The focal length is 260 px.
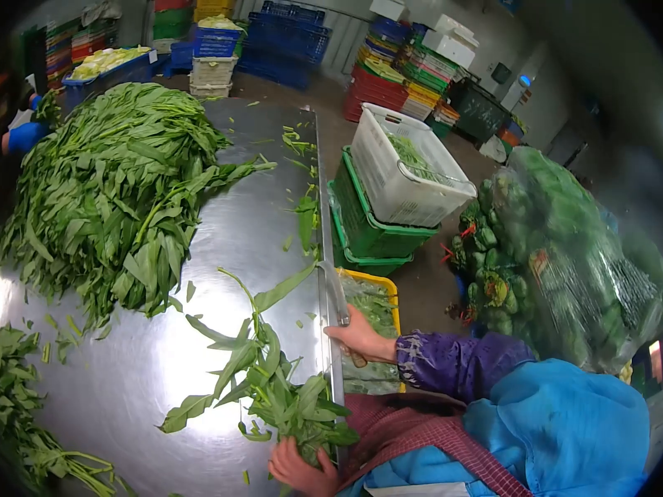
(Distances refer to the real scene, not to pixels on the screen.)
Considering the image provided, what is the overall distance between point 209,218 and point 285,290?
248 millimetres

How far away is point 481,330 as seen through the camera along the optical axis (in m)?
1.356

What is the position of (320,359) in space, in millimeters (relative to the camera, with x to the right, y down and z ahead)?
(-20, 207, 446)

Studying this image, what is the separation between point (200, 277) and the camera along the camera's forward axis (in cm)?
45.4

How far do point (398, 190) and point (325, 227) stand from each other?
1.582 feet

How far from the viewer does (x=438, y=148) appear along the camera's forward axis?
44.37 inches

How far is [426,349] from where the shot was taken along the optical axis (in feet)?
1.083

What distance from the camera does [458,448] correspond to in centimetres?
15.6

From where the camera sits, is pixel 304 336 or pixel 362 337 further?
pixel 304 336

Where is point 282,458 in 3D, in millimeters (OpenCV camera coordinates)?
(-74, 325, 291)

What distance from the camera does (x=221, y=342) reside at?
1.283ft

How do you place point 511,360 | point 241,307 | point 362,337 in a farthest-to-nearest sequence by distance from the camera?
point 241,307, point 362,337, point 511,360

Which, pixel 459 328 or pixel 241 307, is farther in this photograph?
pixel 459 328

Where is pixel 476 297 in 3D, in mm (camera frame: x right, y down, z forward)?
(919, 304, 1414)

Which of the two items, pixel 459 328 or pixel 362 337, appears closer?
pixel 362 337

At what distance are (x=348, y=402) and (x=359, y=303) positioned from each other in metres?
0.571

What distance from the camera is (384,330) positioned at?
1.070 m

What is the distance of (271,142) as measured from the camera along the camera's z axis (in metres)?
0.765

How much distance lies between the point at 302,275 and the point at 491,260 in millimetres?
1267

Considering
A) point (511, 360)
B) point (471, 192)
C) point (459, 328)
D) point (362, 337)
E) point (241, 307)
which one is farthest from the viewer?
point (459, 328)

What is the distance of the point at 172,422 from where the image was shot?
279mm

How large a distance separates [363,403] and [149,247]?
0.589m

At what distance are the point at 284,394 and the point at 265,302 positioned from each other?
179mm
